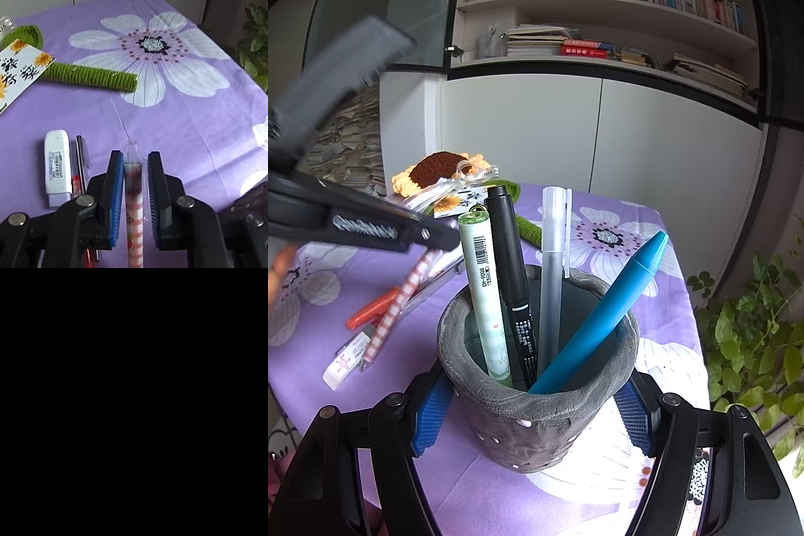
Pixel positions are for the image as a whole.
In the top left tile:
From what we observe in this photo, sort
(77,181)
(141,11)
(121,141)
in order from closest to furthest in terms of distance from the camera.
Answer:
(77,181), (121,141), (141,11)

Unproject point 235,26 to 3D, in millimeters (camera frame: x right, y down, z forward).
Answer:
(407, -416, 742)

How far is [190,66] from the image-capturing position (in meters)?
0.306

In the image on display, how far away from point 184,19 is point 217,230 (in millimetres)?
405

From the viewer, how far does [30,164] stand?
0.700 ft

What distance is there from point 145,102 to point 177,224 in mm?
199

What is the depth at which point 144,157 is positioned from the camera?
0.224 metres

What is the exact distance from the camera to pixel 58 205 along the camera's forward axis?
0.603ft

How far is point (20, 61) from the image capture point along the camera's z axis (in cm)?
25.6

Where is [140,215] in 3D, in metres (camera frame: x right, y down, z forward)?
(0.003, 0.049, 0.127)

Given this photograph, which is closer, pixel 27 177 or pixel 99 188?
pixel 99 188

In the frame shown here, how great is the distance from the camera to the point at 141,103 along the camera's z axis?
0.263m

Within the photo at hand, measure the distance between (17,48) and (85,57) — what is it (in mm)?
104

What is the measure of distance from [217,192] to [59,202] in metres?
0.146

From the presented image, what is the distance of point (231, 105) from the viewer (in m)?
0.265

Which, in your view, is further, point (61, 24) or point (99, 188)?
point (61, 24)

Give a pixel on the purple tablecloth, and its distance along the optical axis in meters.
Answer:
(203, 119), 0.252 meters

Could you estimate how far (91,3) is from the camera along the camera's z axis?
41.8 centimetres
